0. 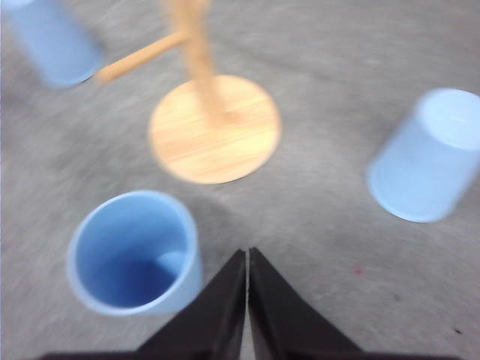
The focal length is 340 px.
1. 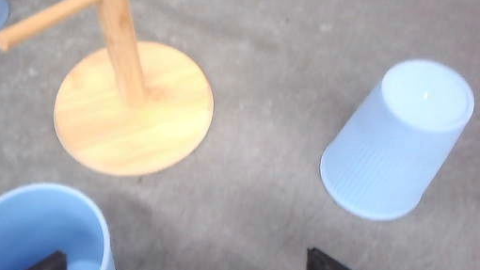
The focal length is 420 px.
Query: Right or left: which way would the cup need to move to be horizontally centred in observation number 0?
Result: right
